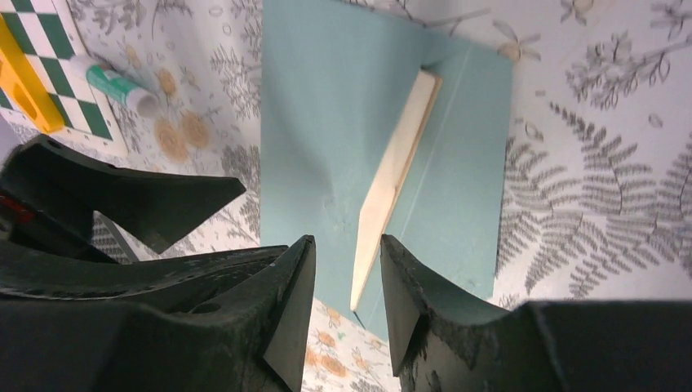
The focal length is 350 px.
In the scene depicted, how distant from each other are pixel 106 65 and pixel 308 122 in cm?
20.3

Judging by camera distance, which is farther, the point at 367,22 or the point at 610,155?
the point at 367,22

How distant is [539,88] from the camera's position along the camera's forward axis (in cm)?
14.0

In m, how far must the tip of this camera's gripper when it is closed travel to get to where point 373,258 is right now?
0.092

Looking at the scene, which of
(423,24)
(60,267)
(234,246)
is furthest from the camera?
(234,246)

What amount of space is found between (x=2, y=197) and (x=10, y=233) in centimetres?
1.7

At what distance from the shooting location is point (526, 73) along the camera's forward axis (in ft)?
0.458

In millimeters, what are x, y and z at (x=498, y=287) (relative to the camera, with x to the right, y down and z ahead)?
(84, 49, 197)

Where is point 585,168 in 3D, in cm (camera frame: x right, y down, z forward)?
(9.8, -1.3, 14.5)

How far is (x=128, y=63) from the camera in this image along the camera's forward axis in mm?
273

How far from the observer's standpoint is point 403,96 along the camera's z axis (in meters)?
0.170

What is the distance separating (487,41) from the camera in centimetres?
14.1

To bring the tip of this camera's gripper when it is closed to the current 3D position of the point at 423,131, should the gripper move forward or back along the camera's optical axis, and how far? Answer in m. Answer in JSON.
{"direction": "forward", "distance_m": 0.024}

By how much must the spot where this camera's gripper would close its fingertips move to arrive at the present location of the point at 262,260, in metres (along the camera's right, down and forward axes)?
(-0.043, 0.012, 0.027)

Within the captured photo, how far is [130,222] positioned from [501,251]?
0.227m

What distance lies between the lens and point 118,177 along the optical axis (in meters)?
0.213

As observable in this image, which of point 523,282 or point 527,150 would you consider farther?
point 523,282

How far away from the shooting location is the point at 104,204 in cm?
21.6

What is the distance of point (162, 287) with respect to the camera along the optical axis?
143mm

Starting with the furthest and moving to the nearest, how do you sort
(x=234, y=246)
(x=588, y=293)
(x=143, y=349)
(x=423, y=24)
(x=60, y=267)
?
1. (x=234, y=246)
2. (x=588, y=293)
3. (x=423, y=24)
4. (x=60, y=267)
5. (x=143, y=349)

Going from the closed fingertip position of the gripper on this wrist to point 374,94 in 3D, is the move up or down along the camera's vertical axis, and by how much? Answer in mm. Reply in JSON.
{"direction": "up", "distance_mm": 71}

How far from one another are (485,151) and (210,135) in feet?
0.648

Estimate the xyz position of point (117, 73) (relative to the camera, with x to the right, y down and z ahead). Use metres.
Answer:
(-0.185, -0.101, 0.279)

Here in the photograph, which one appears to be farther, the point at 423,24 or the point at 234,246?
the point at 234,246

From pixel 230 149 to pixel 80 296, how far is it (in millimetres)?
156

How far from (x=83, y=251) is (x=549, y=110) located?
238 millimetres

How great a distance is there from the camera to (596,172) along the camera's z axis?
0.144 metres
